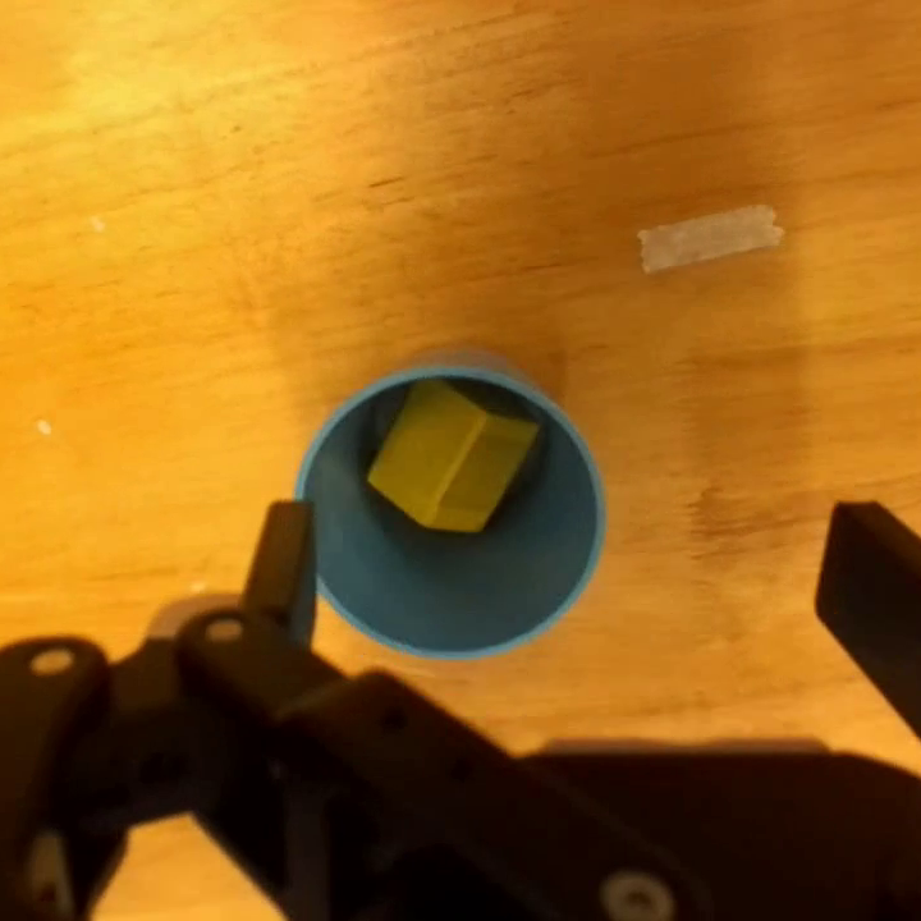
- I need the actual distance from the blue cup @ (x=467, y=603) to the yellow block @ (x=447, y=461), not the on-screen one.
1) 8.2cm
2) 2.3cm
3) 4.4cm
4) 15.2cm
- 3
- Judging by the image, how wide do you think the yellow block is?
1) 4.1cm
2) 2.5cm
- 1
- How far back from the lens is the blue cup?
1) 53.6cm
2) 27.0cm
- 2
